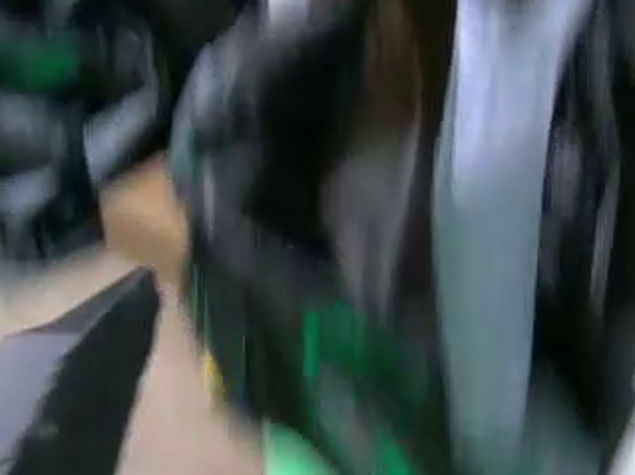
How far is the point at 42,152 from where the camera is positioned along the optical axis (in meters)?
0.827

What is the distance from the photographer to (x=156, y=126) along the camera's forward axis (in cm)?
85.4

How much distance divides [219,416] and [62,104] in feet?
1.385

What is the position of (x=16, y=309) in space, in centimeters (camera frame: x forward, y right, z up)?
(73.8, -33.8, -6.1)

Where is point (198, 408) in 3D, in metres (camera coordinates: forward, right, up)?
(0.600, -0.111, -0.119)

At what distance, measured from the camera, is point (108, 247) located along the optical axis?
32.10 inches

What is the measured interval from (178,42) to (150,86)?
0.069 metres

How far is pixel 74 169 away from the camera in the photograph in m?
0.816

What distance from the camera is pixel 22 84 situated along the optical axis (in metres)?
0.847

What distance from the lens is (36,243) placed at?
0.801 m

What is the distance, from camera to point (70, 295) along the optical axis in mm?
763

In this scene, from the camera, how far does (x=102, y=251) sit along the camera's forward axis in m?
0.805

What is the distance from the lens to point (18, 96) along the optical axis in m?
0.843

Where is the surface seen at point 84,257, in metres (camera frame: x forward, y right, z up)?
(0.797, -0.282, -0.019)
